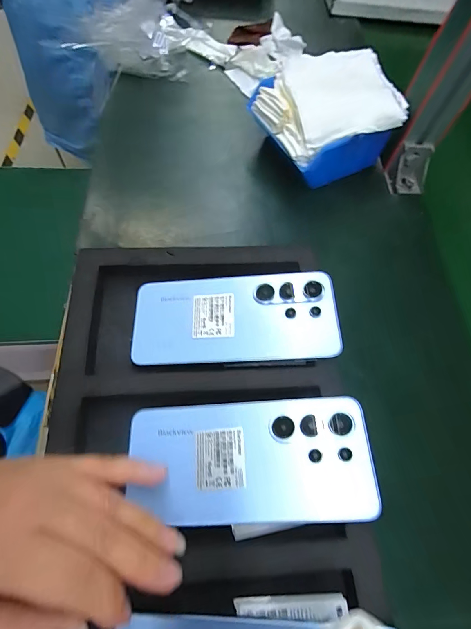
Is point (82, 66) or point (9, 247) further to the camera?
point (82, 66)

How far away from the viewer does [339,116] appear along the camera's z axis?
0.337 m

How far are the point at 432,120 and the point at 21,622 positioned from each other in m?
0.513

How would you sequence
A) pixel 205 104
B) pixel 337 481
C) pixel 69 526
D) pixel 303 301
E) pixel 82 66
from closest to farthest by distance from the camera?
pixel 69 526 < pixel 337 481 < pixel 303 301 < pixel 205 104 < pixel 82 66

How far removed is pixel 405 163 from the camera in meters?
0.391

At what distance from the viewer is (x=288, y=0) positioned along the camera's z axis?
59.2 centimetres

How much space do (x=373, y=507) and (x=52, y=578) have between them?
0.600 feet

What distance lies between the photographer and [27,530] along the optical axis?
14.4cm

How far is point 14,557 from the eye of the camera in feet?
0.454

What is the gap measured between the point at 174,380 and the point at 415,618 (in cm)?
22.8

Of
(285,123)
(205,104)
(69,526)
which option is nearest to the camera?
(69,526)

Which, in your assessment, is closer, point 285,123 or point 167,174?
point 285,123

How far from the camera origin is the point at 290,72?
0.349m

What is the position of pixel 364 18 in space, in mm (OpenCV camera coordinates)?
(227, -518, 584)

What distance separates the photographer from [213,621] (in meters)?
0.190

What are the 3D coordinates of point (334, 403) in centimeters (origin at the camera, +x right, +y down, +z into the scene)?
(7.2, 6.5, 23.6)

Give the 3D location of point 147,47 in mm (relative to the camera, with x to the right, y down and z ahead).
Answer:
(-124, -374, 464)

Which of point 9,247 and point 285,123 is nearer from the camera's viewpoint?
point 285,123

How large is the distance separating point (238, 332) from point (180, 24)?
17.34 inches

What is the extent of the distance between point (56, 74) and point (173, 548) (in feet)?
3.275

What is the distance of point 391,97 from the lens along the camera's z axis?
0.335 meters

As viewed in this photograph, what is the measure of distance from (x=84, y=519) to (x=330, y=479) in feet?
0.494

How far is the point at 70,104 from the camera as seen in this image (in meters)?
0.856
